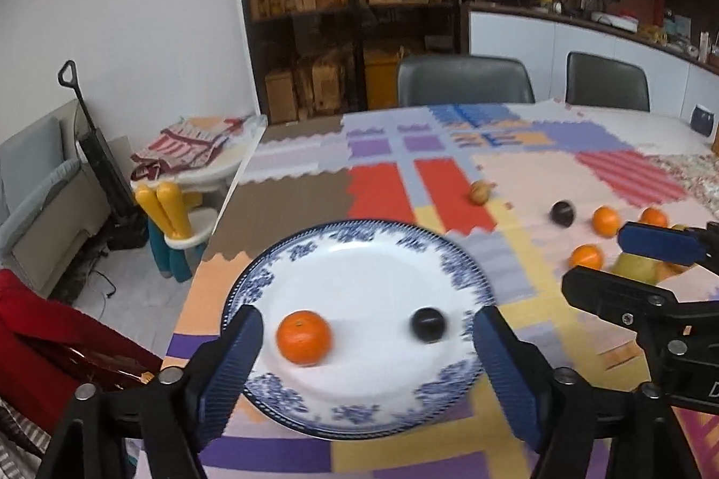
Q1. Would a left-to-right scan of this photo reach the dark plum before the orange at x=304, y=338?
A1. No

Q2. Would light from a torch held at the dark plum have to travel right or left across the picture to reach the orange at x=304, y=338?
A2. Left

